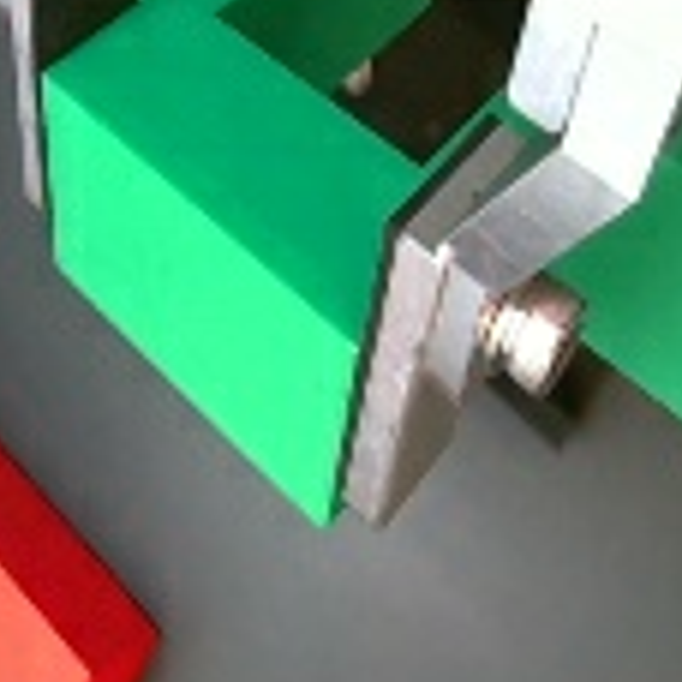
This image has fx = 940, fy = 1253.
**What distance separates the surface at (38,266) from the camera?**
13.1 inches

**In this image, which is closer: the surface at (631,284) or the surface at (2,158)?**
the surface at (631,284)

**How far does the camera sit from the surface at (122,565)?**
12.7 inches

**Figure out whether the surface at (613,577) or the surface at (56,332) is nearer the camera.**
the surface at (613,577)

